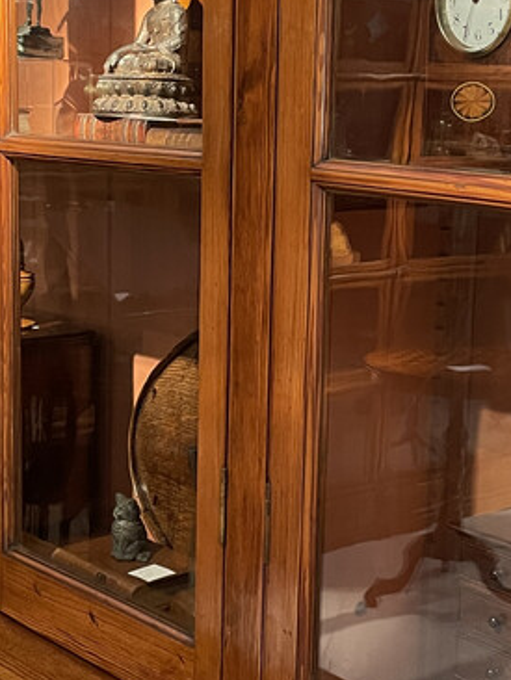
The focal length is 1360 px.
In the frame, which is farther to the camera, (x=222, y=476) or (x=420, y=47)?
(x=222, y=476)

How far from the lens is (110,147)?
1.36 meters

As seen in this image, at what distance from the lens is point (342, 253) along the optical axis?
3.68 ft

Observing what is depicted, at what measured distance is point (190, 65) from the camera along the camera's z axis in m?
1.30

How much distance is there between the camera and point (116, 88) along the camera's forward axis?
1384mm

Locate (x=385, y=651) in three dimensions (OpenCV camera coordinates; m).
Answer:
(0.11, 0.26, 1.14)

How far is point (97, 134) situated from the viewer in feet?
4.57

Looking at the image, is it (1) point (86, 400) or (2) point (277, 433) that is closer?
(2) point (277, 433)

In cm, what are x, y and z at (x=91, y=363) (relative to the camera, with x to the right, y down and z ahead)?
(-18, 3, 151)

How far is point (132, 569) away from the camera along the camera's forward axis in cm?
142

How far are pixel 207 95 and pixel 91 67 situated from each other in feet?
0.81

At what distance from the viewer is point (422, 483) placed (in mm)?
1123

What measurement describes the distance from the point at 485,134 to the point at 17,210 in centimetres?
67

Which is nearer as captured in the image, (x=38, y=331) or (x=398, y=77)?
(x=398, y=77)

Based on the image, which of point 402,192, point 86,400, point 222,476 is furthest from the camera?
point 86,400

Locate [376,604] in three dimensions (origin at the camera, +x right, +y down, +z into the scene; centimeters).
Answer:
(10, 23, 115)

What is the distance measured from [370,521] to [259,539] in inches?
4.5

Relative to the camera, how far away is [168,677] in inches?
52.9

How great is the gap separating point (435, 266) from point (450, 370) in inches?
3.4

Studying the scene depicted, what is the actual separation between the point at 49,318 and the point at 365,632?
0.55 m

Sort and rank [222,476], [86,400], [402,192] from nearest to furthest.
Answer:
1. [402,192]
2. [222,476]
3. [86,400]

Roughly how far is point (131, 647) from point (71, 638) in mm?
111

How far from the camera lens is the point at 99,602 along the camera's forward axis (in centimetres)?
143
